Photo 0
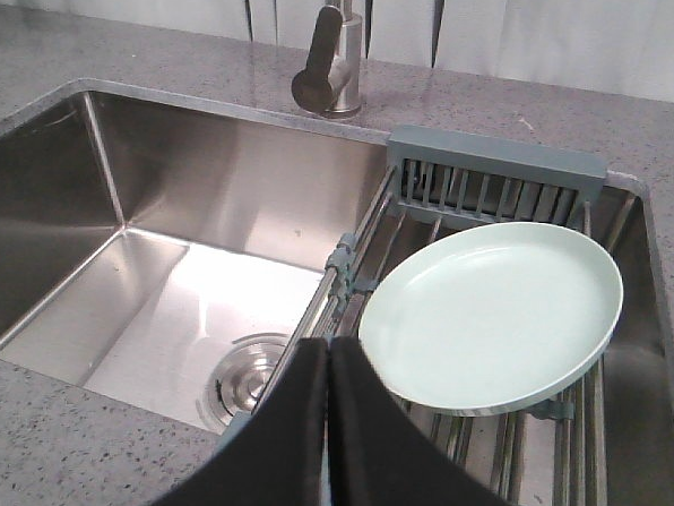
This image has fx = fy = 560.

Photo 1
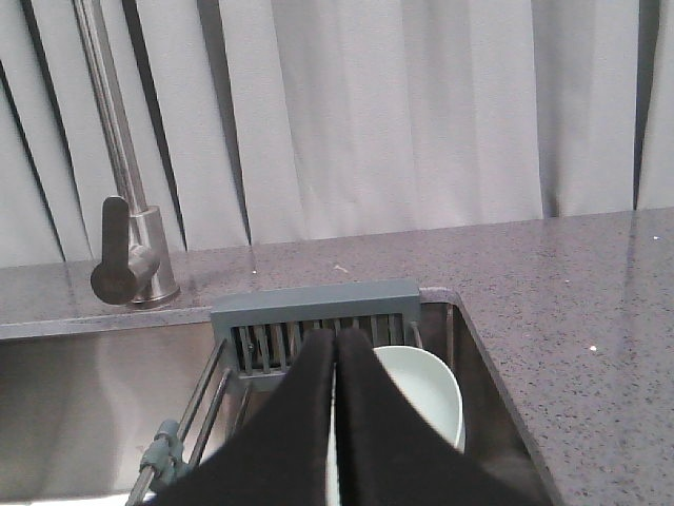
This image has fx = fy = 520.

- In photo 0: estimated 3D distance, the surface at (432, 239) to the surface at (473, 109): 15.3 cm.
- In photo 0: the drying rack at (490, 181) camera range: 52.2 cm.
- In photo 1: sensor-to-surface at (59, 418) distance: 52.8 cm.
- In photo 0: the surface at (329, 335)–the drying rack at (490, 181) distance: 22.5 cm.
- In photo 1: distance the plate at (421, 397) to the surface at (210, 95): 42.1 cm.
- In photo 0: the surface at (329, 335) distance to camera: 40.8 cm.
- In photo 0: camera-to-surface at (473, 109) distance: 58.2 cm.
